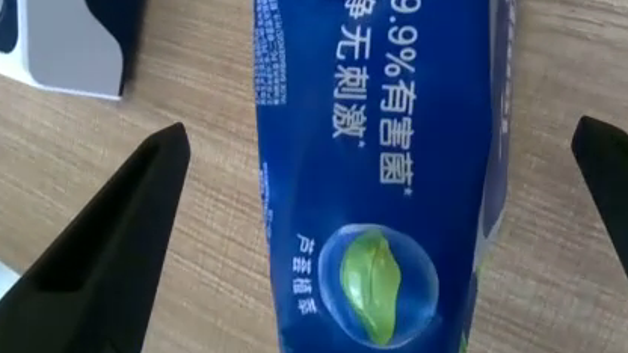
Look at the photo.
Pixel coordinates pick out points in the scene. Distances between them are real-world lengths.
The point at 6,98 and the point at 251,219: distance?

18.8 centimeters.

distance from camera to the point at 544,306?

17.8 centimeters.

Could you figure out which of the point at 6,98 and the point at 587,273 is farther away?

The point at 6,98.

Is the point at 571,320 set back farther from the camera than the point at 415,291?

Yes.

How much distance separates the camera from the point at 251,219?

23.4 centimeters.

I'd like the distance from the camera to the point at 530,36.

17.1 centimeters.

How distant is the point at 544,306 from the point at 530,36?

9.9 centimeters.

